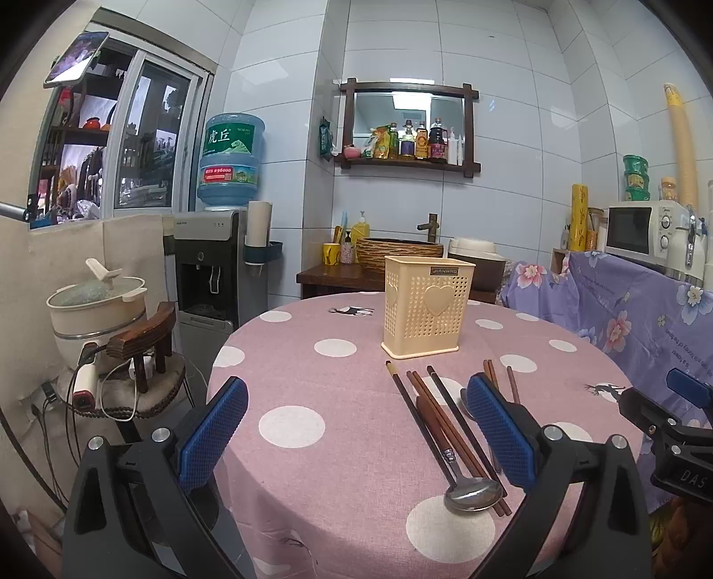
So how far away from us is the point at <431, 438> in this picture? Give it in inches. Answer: about 9.8 in
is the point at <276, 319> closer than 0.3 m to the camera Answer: no
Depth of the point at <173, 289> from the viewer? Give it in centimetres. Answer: about 96.9 cm
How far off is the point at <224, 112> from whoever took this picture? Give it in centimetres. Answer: about 102.7 cm
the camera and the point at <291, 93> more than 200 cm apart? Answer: no
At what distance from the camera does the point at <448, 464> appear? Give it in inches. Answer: about 8.3 in
